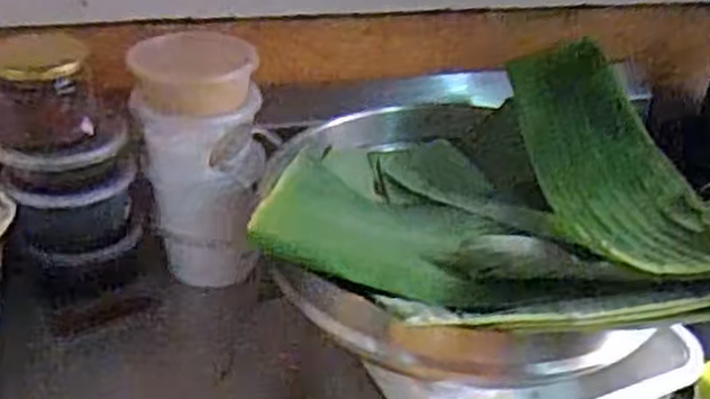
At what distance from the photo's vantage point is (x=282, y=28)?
89.3 centimetres

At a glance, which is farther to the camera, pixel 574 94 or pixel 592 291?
pixel 574 94

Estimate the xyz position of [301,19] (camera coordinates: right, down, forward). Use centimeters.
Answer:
(-5.6, -19.0, 89.8)

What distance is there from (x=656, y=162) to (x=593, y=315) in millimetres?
234

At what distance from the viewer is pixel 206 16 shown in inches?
33.67

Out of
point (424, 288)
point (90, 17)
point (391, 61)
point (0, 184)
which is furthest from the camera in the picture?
point (391, 61)

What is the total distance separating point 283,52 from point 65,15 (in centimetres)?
21.9

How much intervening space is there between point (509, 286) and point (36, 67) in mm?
433

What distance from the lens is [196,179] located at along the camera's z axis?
2.580ft

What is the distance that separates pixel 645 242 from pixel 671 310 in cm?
7.9

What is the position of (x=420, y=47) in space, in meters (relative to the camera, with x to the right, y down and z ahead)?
(0.074, -0.170, 0.947)

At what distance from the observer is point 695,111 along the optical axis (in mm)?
991

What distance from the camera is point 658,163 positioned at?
0.724 metres

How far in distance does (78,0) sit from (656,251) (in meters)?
0.573

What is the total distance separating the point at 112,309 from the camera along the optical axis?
0.819m

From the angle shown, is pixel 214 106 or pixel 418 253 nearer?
pixel 418 253

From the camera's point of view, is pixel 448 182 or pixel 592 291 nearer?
pixel 592 291

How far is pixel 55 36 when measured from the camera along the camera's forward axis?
749 millimetres

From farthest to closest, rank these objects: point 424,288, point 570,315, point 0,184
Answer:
point 0,184 > point 424,288 > point 570,315

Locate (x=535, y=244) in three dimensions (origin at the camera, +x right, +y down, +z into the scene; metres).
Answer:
(0.137, 0.034, 0.633)

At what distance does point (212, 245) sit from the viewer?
81.8 centimetres

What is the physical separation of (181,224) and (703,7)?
2.161ft

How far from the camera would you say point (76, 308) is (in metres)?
0.810
